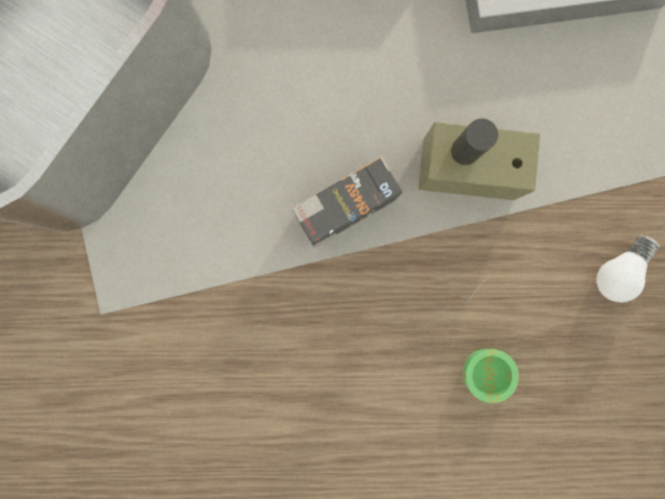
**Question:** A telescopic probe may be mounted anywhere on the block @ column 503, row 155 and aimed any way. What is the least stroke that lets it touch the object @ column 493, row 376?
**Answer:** 94 millimeters

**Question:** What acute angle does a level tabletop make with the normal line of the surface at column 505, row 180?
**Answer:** 89°

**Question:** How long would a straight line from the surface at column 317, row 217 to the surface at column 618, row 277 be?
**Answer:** 181 millimeters

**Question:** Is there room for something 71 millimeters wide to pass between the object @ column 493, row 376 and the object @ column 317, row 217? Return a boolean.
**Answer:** true

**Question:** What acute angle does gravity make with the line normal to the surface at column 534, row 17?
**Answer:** 90°

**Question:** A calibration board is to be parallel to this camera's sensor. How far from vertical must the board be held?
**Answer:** 86°

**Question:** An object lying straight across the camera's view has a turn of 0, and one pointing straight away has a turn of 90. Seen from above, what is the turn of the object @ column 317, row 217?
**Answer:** 30°

